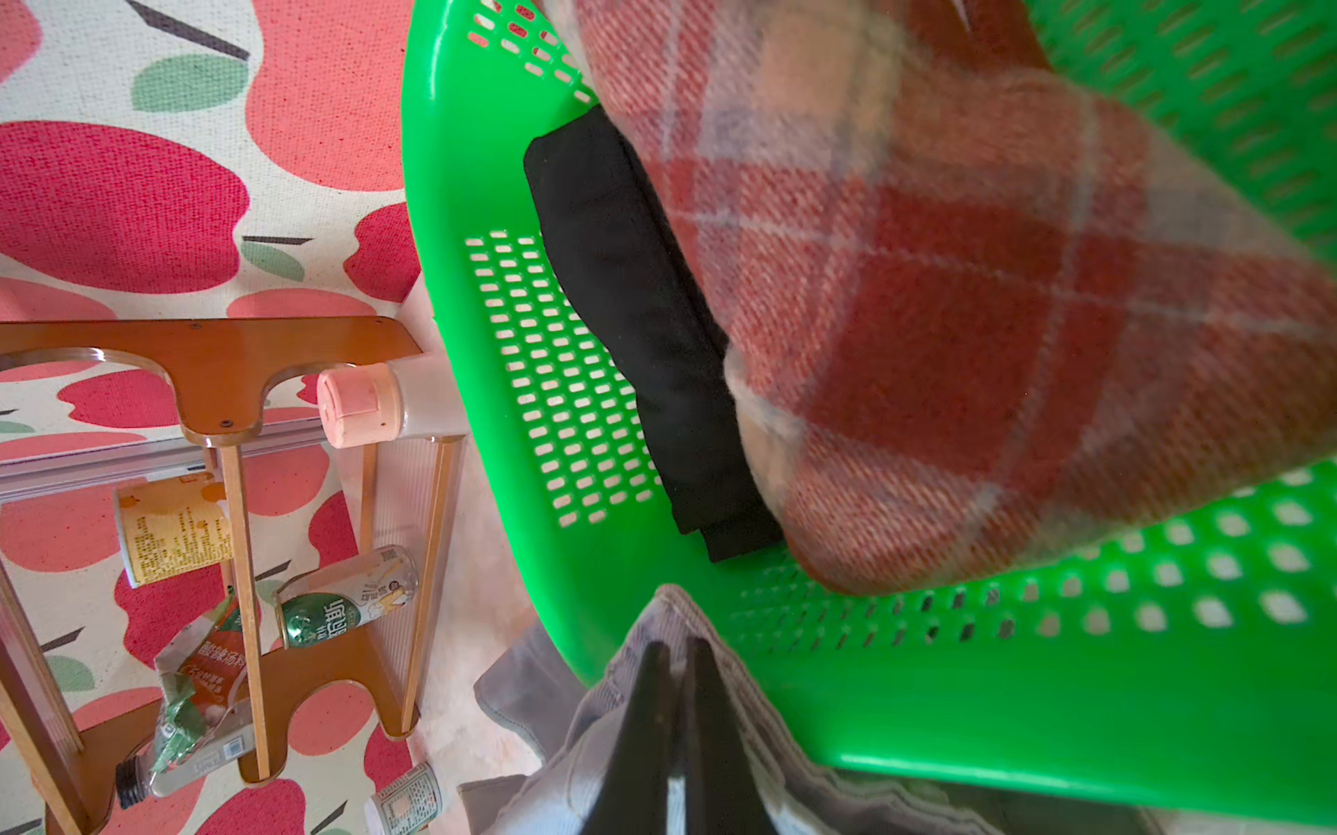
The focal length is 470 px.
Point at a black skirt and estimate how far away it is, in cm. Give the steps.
Pixel: (652, 340)
Edges: (555, 130), (758, 549)
Size in the image = sqrt((758 - 555)**2 + (549 - 130)**2) = 466 px
Real size ~ 17.2 cm
Depth = focal length * real size / size in the image = 470 * 17.2 / 466 = 17.3 cm
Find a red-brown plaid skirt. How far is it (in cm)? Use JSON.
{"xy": [976, 289], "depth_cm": 8.4}
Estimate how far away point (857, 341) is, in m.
0.094
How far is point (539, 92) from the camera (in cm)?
20.0
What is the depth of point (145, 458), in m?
0.652
